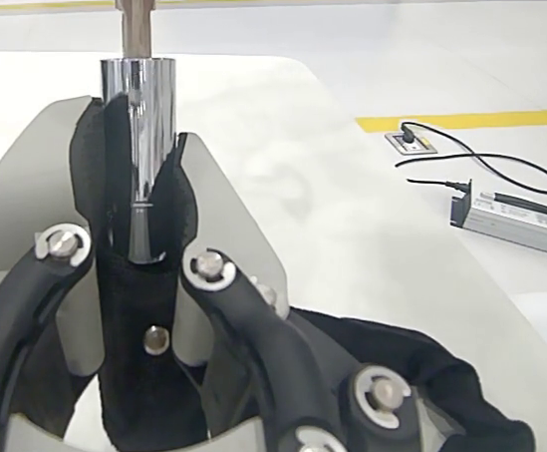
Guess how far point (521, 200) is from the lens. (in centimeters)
About 138.4 centimeters
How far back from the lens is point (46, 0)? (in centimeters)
About 252.4 centimeters
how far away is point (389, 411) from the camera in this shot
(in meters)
About 0.081 meters
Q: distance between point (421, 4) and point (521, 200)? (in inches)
About 76.9 inches
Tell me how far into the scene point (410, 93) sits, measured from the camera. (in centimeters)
About 197.9 centimeters
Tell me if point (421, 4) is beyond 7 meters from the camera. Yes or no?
No
